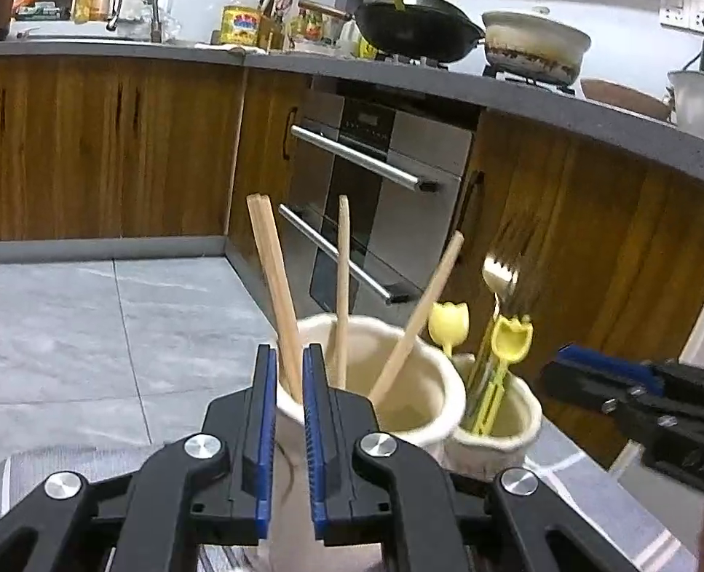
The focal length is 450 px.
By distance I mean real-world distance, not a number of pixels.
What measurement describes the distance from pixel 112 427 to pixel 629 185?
1019mm

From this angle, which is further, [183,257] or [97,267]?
[183,257]

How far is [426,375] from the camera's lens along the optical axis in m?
0.20

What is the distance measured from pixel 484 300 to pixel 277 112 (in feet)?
2.82

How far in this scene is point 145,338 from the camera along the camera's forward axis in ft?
3.75

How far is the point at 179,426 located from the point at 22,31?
1.68 m

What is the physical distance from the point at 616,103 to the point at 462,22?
0.58 m

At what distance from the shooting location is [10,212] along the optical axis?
1.16 m

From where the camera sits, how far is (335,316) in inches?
8.11

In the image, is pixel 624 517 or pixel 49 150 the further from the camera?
pixel 49 150

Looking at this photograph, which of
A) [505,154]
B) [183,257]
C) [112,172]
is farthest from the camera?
[183,257]

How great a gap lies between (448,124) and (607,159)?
0.30 metres

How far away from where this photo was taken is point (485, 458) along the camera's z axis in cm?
20.4

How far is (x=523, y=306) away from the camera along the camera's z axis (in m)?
0.28

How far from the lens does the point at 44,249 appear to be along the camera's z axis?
4.241 ft

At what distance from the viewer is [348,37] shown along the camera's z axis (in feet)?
5.28

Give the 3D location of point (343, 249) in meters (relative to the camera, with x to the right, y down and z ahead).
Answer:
(-0.004, -0.016, 0.203)

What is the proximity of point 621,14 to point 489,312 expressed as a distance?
880 mm

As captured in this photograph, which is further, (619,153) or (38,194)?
(38,194)

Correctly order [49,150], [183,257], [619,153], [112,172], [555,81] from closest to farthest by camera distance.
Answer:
[619,153] → [555,81] → [49,150] → [112,172] → [183,257]

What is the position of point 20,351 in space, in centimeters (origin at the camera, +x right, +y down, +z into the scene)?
(-84.9, 19.2, 92.6)

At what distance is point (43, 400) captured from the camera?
823 millimetres

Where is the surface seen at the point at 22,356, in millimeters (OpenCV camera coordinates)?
(-832, 202, 915)
